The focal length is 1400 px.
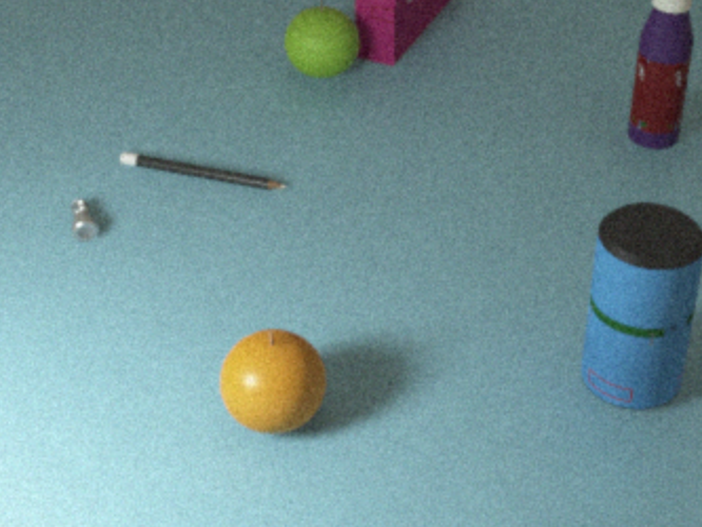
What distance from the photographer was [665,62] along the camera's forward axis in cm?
108.1

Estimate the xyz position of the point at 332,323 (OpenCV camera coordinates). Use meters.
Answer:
(-0.013, 0.041, 0.963)

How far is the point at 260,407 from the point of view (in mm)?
846

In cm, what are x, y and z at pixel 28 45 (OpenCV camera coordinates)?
(-28.6, -19.4, 126.4)

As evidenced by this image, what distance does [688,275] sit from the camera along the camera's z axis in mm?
827

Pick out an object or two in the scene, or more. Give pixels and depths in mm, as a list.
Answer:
- can [641,304]: 836 mm
- bottle [663,68]: 1085 mm
- pen [199,171]: 1094 mm

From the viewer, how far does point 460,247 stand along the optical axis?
1.029m

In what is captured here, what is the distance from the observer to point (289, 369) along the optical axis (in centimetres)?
84.7

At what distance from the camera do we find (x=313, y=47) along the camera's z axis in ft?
3.875

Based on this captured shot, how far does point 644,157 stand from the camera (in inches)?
44.20

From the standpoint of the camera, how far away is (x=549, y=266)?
1010 mm
